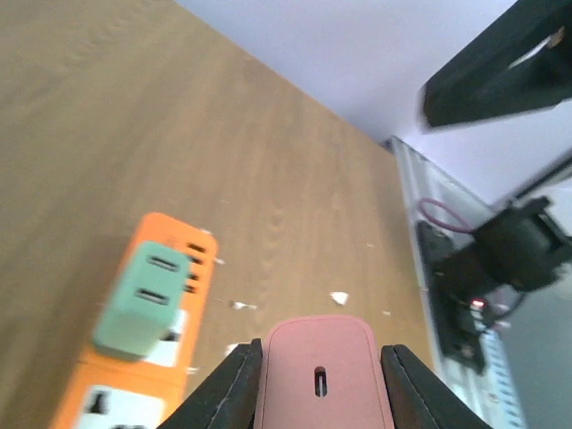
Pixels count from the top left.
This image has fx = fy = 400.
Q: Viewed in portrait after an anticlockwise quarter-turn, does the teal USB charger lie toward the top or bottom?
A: bottom
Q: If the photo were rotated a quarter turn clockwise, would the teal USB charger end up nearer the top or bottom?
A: top
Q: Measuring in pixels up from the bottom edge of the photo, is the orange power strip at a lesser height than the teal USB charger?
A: yes
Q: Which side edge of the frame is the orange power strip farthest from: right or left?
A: right
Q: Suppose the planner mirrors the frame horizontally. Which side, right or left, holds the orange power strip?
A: right
